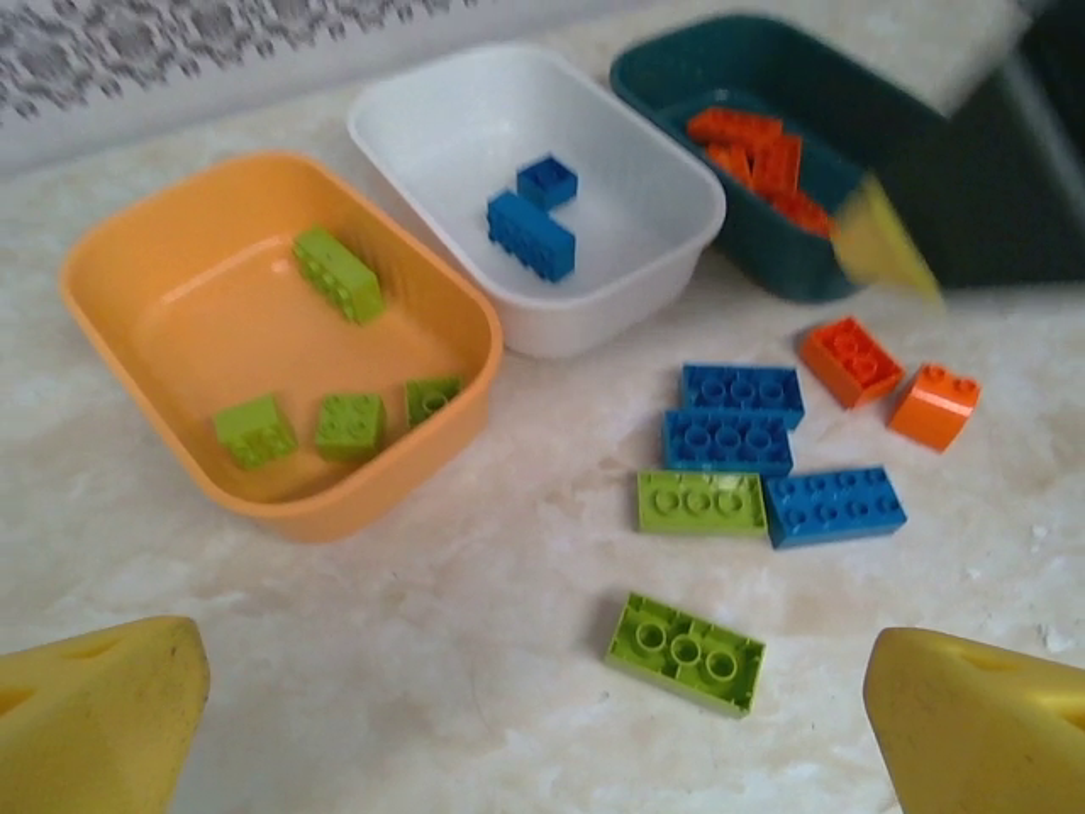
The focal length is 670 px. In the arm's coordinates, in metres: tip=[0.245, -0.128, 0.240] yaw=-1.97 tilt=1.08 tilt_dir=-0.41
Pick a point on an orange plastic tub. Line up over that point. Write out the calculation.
Orange plastic tub: at (187, 289)
Spot straight below the gripper: (529, 807)
Gap right in the image ≈ -0.223 m
Gap up in the image ≈ 0.286 m
Image right, in the arm's axes = (cos(yaw), sin(yaw)) = (cos(-1.97), sin(-1.97)) = (-0.389, -0.921)
Image up, in the arm's axes = (-sin(yaw), cos(yaw)) = (0.921, -0.389)
Move = gap right × image right + gap up × image up = -0.223 × (-0.389, -0.921) + 0.286 × (0.921, -0.389) = (0.350, 0.094) m
Goal = tip + move = (0.245, -0.128) + (0.350, 0.094) = (0.595, -0.034) m
Distance to move = √(0.350² + 0.094²) = 0.362 m
Lined up before moving (within 0.02 m)? 0.362 ≥ 0.02, so no
